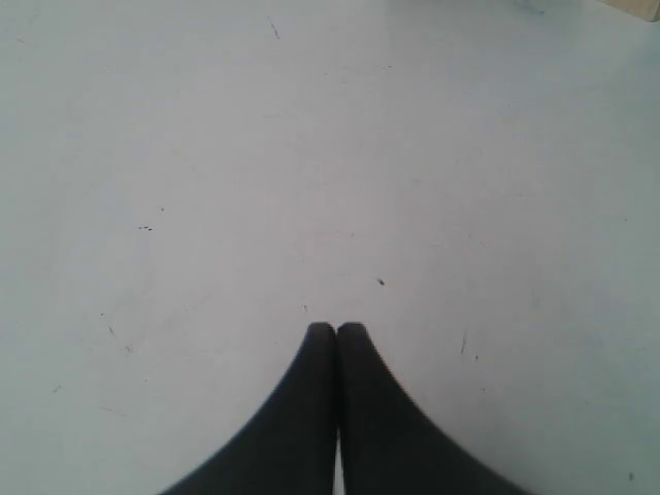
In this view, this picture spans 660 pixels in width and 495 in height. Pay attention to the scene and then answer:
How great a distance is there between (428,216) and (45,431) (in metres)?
0.204

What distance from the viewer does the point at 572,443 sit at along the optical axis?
0.193 m

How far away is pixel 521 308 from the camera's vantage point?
22.9cm

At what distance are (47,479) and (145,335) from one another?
0.223 feet

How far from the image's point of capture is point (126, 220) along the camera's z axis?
296mm

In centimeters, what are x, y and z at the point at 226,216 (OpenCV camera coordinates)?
(-5.7, -0.5, 28.5)

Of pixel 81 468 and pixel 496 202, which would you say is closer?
pixel 81 468

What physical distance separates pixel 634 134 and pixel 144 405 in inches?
11.36

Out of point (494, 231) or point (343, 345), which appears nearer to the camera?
point (343, 345)

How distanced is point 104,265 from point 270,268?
9.4 cm

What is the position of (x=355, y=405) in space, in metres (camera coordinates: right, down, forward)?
(0.004, 0.029, 0.082)

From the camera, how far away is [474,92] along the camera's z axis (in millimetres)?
330

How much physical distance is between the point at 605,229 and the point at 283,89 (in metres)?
0.225

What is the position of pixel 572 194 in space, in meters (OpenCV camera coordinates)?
(0.126, -0.016, 0.263)

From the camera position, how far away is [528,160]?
28.3 centimetres

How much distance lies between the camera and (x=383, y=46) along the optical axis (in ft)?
1.261

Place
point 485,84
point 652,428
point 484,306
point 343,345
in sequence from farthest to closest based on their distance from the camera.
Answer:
1. point 485,84
2. point 484,306
3. point 652,428
4. point 343,345

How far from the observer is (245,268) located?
0.850 ft

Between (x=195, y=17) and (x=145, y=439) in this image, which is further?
(x=195, y=17)

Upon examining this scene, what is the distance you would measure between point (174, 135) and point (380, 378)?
0.289m

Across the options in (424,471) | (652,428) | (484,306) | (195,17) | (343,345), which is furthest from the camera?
(195,17)

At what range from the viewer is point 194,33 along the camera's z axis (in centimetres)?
43.8

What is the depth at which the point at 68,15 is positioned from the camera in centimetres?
49.4
